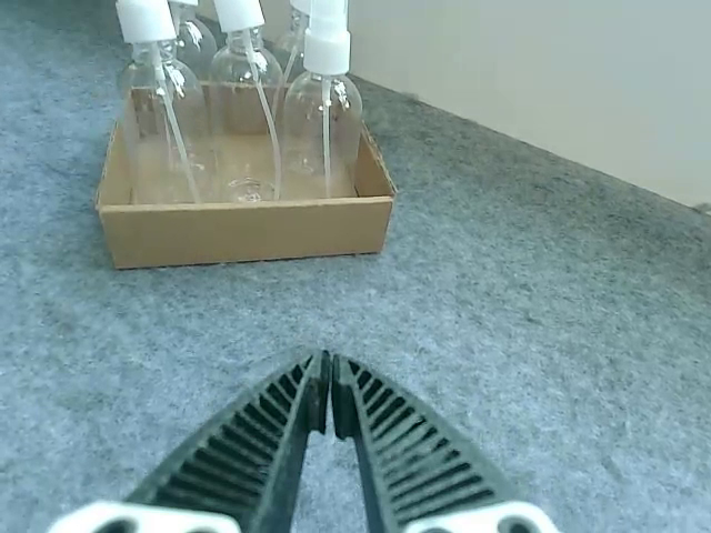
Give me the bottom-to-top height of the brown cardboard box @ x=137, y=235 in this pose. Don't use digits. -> Forty-two millimetres.
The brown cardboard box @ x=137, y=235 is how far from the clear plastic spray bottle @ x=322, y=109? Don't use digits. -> One hundred fifteen millimetres.
